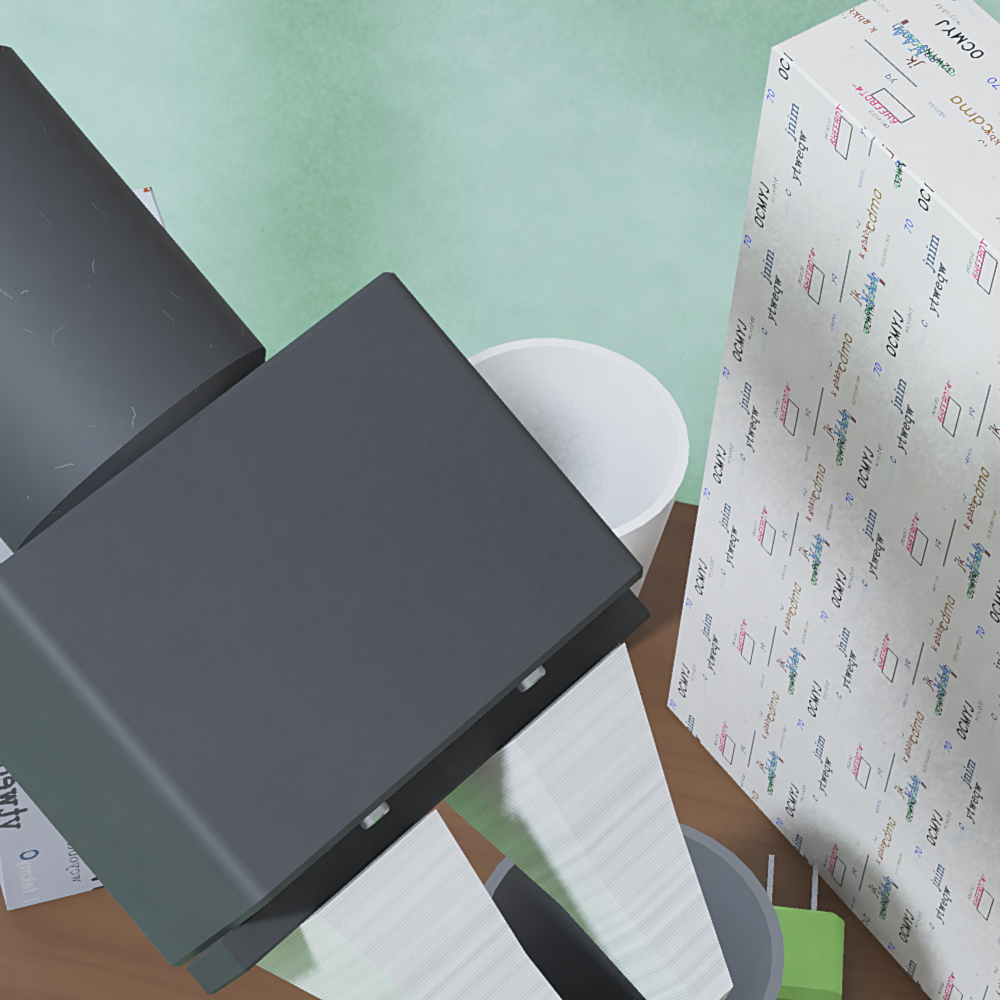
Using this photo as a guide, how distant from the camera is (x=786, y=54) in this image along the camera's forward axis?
0.756 m

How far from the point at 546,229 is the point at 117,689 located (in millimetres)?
986

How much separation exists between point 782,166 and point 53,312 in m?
0.332

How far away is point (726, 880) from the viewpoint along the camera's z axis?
2.697 ft

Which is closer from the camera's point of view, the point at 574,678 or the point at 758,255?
the point at 574,678

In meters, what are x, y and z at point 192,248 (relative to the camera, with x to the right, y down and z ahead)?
(-0.142, -0.116, 1.500)

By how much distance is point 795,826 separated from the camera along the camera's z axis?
0.933 metres

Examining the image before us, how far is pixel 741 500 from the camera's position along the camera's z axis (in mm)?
872

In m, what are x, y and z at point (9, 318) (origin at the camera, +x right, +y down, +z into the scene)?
(-0.072, -0.027, 0.478)

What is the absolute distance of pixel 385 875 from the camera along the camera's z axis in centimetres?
47.7

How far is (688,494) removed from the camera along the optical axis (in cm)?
155.3

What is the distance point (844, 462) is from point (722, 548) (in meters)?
0.084

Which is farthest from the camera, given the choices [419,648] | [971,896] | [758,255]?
[971,896]

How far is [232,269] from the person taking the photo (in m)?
1.505

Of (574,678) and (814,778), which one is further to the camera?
(814,778)

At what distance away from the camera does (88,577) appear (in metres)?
0.467

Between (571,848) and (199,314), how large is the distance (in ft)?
0.325

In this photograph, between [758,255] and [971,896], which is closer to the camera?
[758,255]

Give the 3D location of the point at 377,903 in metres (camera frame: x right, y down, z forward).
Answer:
(-0.018, 0.059, 0.476)

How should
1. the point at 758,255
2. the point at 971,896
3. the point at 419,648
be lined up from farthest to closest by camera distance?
the point at 971,896, the point at 758,255, the point at 419,648

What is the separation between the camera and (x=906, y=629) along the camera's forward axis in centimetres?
82.9

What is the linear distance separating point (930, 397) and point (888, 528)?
5.4cm

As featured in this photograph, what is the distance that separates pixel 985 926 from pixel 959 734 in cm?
6.5
